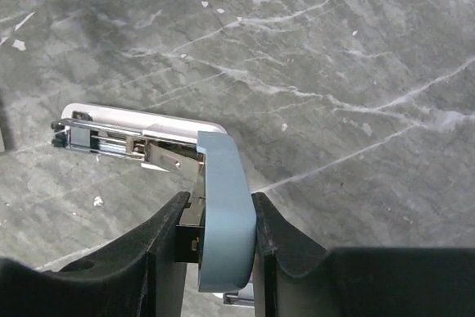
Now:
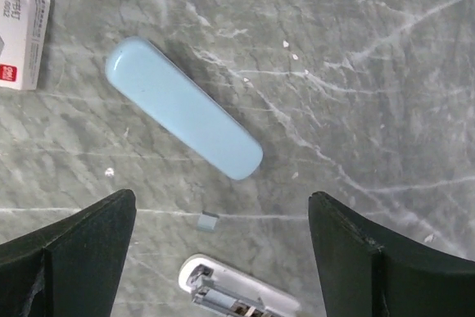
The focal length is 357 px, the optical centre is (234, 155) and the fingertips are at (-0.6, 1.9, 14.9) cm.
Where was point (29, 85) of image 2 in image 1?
out of view
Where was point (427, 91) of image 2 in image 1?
out of view
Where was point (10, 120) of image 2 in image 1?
out of view
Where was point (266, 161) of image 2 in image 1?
[245, 126]
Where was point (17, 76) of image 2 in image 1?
out of view
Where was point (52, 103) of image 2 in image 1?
[24, 158]
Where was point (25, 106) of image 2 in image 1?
[4, 170]
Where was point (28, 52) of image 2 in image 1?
out of view
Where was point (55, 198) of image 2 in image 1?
[61, 246]
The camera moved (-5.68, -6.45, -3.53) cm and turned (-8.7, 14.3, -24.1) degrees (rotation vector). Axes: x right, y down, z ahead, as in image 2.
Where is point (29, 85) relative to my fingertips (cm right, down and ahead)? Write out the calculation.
In image 1: out of view, so can't triangulate
Estimated depth ≈ 20.5 cm
Right of the camera ≈ -12.0 cm
Down from the camera ≈ -4.1 cm
Offset = (right, down, depth) - fingertips = (-12.0, -4.1, 20.5) - (-0.6, 1.9, 14.9) = (-11.4, -6.0, 5.6) cm
Between the fingers? no
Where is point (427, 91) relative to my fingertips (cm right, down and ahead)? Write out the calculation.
In image 1: out of view, so can't triangulate
Estimated depth ≈ 26.6 cm
Right of the camera = (x - centre x) * depth / focal length = (427 - 234) * 26.6 / 357 = 14.4 cm
Down from the camera = (y - centre y) * depth / focal length = (91 - 155) * 26.6 / 357 = -4.8 cm
Offset = (right, down, depth) - fingertips = (14.4, -4.8, 26.6) - (-0.6, 1.9, 14.9) = (15.0, -6.7, 11.7) cm
Between the fingers? no
